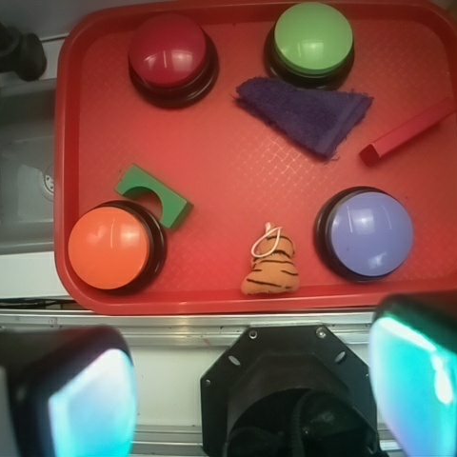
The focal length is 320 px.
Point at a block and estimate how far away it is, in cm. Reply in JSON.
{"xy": [407, 134], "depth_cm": 28.0}
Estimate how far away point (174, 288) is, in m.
0.296
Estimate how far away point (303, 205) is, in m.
0.302
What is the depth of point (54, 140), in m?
0.294
